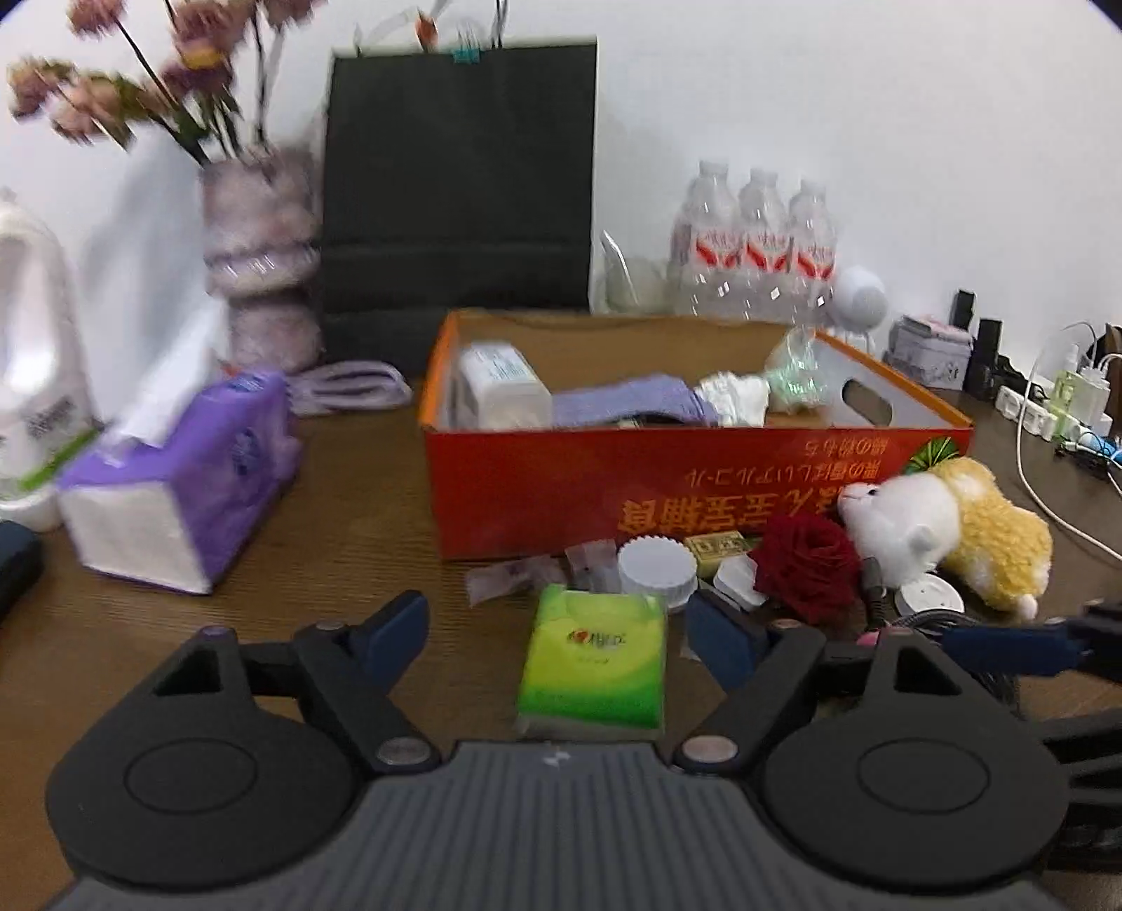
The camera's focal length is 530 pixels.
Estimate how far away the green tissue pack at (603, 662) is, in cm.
18.4
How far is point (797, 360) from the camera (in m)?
0.404
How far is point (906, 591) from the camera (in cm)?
22.0
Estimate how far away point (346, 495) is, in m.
0.300
